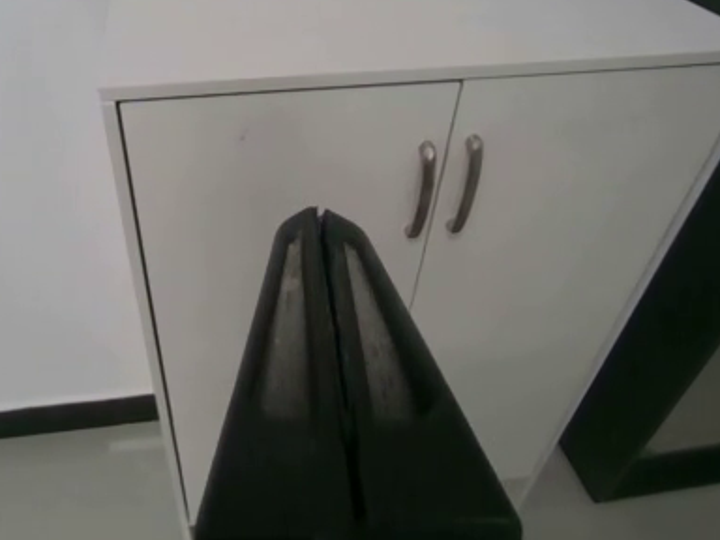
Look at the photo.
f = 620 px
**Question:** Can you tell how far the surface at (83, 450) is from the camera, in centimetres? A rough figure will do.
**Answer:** Roughly 93 cm from the viewpoint.

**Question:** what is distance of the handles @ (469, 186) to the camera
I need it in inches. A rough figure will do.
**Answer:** The depth is 19 in.

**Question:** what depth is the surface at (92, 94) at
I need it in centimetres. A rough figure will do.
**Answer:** 61 cm, roughly.

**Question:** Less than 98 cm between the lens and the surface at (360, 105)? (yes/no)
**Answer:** Yes

